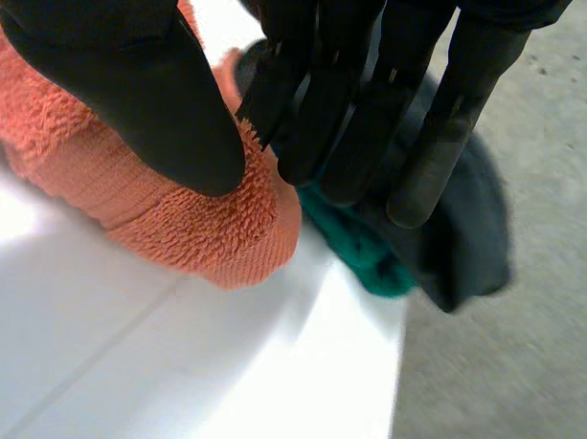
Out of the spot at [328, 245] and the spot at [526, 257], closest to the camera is the spot at [328, 245].
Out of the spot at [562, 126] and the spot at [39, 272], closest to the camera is the spot at [39, 272].
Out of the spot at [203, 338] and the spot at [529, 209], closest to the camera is the spot at [203, 338].
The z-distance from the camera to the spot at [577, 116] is 54 centimetres.
